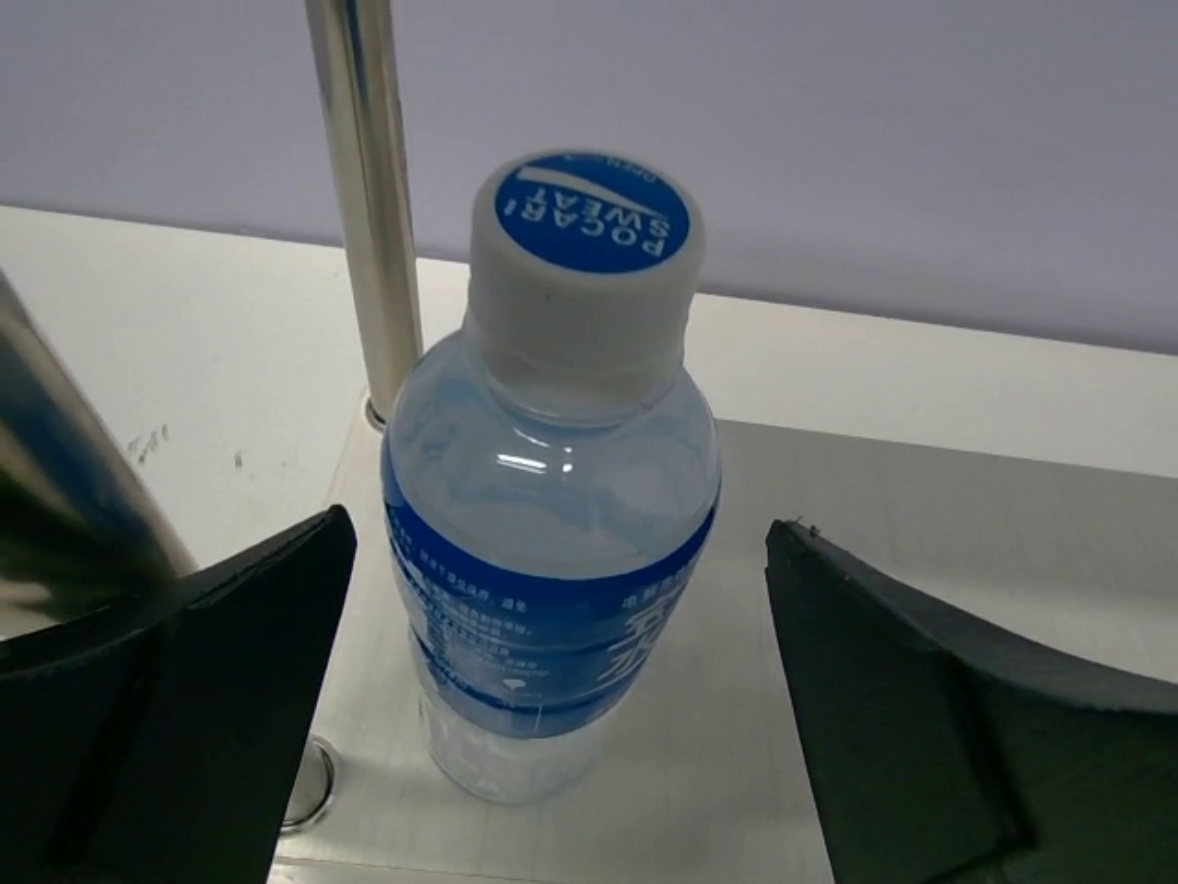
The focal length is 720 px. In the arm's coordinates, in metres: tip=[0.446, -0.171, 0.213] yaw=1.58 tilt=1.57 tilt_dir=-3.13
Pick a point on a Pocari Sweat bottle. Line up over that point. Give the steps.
Pocari Sweat bottle: pixel (549, 461)
Going straight down, the gripper lands at: (557, 532)
Offset right in the image ≈ -0.005 m
Offset up in the image ≈ -0.015 m (measured parallel to the ground, though from here the point appears above the landing spot)
Image right, in the arm's axes = (cos(yaw), sin(yaw)) = (cos(1.58), sin(1.58)) = (-0.009, 1.000)
Image up, in the arm's axes = (-sin(yaw), cos(yaw)) = (-1.000, -0.009)
Move = offset right · image right + offset up · image up = -0.005 · (-0.009, 1.000) + (-0.015) · (-1.000, -0.009) = (0.015, -0.005) m
Target = tip + move = (0.446, -0.171) + (0.015, -0.005) = (0.461, -0.176) m
Distance to move = √(0.015² + (-0.005)²) = 0.016 m
Already lined up (within 0.02 m)? 0.016 < 0.02, so yes
